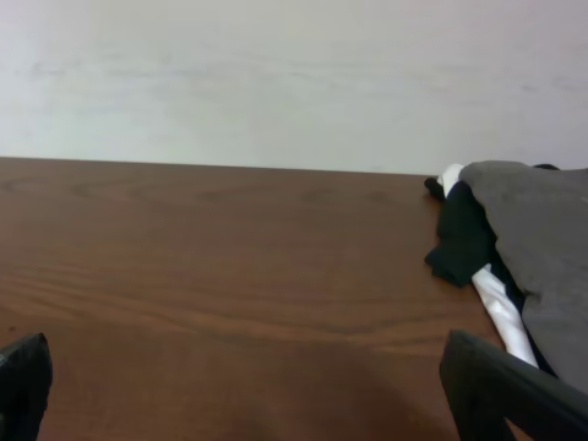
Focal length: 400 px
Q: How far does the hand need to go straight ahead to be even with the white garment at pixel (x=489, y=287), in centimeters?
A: Approx. 22.3 centimeters
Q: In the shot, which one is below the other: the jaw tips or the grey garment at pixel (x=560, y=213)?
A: The jaw tips
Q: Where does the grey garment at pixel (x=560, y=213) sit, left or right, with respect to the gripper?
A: Right
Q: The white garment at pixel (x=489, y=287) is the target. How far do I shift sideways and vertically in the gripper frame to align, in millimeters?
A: Right: 217 millimeters and down: 129 millimeters
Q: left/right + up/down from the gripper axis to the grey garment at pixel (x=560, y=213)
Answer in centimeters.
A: Right: 30.6 centimeters and down: 8.3 centimeters
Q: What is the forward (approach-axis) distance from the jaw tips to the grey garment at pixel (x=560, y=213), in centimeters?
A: Approx. 27.9 centimeters
